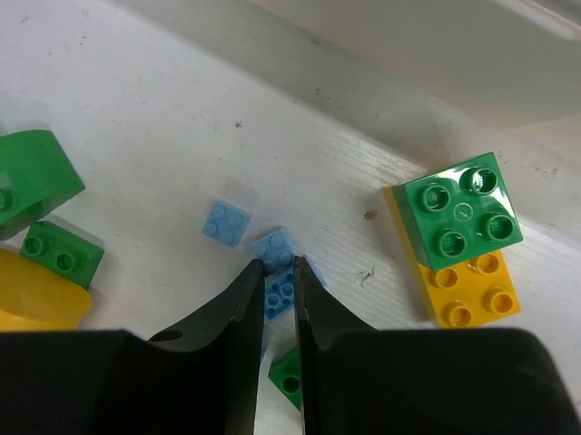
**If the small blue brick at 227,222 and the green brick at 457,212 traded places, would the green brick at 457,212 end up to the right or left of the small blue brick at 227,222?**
left

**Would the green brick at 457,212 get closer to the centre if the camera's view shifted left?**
no

